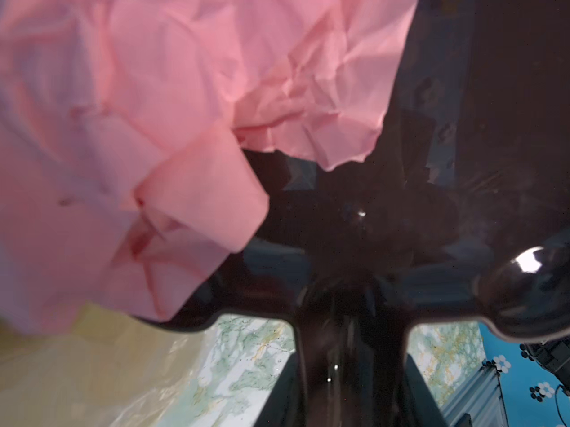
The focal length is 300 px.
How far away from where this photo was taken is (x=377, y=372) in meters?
0.072

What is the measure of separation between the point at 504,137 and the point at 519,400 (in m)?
1.053

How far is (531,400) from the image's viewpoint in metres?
0.730

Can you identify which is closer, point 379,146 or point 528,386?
point 379,146

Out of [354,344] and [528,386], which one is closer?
[354,344]

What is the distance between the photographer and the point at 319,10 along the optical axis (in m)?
0.051

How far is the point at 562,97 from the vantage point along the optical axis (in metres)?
0.052

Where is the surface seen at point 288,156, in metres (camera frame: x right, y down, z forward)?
(0.002, -0.012, 0.071)

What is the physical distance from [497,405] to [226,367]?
824 mm

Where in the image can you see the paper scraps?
[131, 109]

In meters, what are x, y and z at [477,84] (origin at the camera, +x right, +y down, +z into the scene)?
(0.041, -0.026, 0.056)

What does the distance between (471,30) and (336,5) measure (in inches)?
1.13

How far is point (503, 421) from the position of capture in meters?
0.770

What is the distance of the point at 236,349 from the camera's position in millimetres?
421

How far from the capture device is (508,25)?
0.051 m

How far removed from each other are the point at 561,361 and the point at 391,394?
0.559 m

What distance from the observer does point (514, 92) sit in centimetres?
5.5
